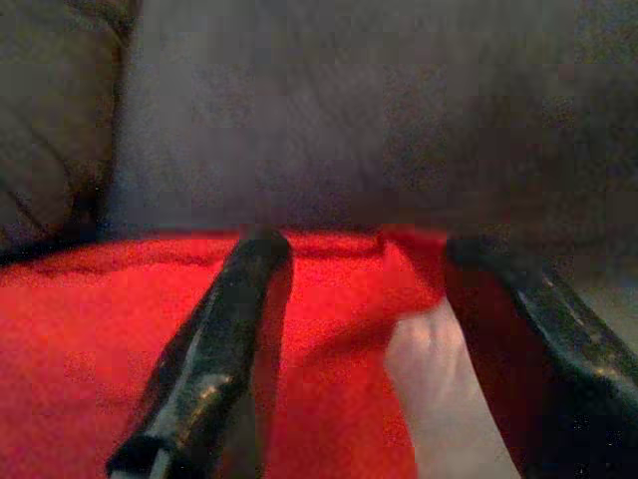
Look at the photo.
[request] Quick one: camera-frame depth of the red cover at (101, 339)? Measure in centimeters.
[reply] About 15.6 cm.
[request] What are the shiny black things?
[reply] They are the gripper's two fingers.
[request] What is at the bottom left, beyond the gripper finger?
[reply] Red cloth
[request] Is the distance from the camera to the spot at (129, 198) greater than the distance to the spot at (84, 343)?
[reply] Yep.
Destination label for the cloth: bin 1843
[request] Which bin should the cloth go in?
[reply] The cloth should go in bin 1843.
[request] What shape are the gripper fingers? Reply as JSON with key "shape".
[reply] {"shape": "long and narrow"}
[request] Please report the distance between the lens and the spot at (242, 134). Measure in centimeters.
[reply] About 20.4 cm.
